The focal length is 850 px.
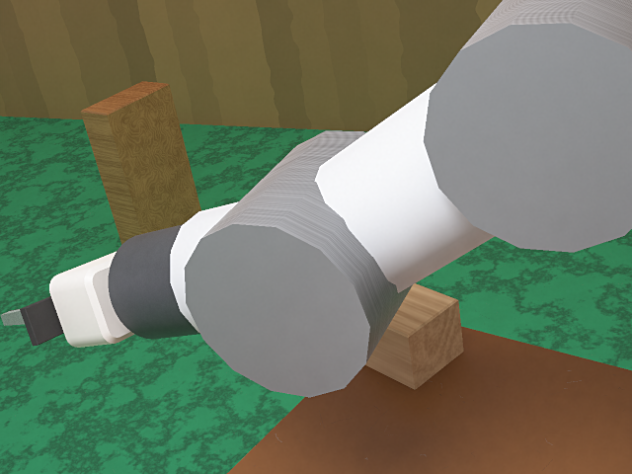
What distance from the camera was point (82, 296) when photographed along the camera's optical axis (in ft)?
1.567

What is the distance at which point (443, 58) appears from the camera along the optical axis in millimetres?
2714

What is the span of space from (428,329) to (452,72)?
0.888 ft

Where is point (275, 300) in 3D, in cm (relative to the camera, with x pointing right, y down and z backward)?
(-1.8, 2.8, -37.8)

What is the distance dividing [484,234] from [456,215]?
0.064 feet

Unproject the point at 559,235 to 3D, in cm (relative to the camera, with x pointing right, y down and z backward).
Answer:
(9.5, -0.1, -33.4)

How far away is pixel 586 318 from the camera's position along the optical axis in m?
1.839

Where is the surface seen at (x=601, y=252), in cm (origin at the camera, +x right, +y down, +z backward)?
(68.9, 3.7, -205.8)

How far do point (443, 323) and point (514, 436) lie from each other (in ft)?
0.296

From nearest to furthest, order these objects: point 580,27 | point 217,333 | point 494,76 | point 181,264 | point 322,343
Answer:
point 580,27 < point 494,76 < point 322,343 < point 217,333 < point 181,264

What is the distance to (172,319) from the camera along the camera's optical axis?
0.457m

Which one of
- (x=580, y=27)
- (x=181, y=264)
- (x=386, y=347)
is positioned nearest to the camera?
(x=580, y=27)

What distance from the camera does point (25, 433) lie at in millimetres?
1809

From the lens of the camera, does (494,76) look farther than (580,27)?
Yes

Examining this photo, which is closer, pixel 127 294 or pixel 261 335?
pixel 261 335

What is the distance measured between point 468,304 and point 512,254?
239mm

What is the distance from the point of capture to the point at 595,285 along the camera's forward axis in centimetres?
193.9

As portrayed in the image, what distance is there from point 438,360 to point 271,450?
12.8 cm

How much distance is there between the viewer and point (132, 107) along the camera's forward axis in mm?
2190

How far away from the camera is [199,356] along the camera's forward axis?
6.395 feet

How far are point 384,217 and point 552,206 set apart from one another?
0.234ft

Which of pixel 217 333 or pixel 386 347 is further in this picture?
pixel 386 347

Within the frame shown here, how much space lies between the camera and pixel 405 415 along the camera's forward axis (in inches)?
21.58
